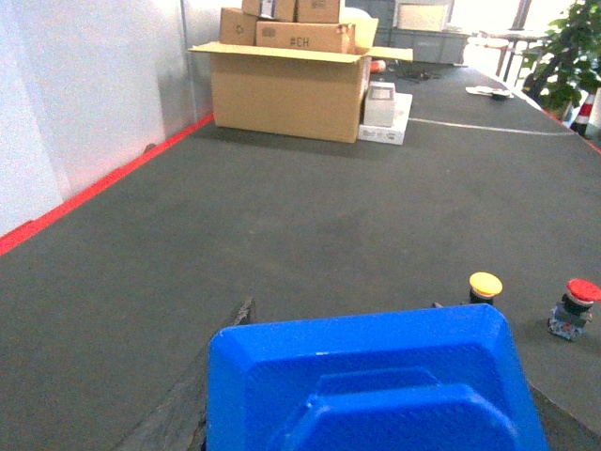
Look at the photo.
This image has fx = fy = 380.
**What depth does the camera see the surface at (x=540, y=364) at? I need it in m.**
Approx. 0.475m

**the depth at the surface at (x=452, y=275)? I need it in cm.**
Approx. 62.4cm

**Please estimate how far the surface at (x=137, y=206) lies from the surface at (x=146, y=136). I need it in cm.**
Approx. 34.8cm

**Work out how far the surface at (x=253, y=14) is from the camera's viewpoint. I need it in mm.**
Approx. 1089mm

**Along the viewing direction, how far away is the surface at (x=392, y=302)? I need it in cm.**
Approx. 56.6cm

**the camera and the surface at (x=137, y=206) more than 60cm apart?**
Yes

